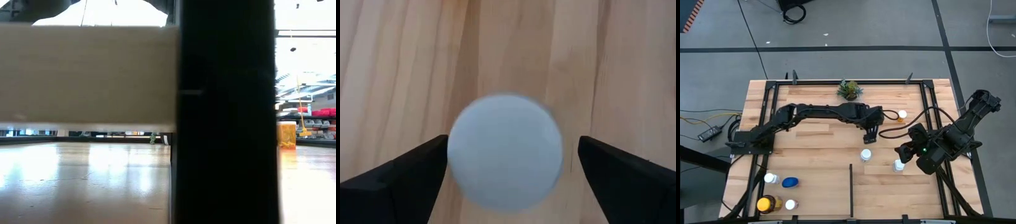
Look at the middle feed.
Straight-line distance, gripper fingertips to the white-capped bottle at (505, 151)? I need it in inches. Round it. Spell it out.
One inch.
